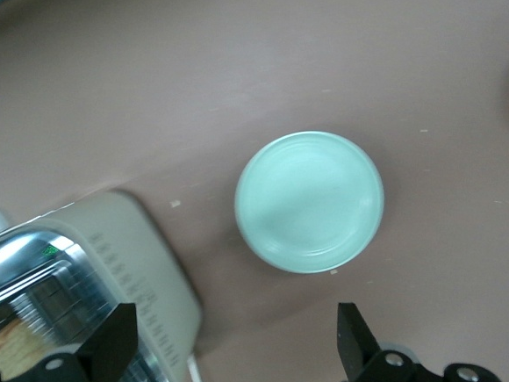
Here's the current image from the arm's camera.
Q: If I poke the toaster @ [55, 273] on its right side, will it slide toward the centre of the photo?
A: No
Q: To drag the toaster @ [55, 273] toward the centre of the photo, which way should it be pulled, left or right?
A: Right
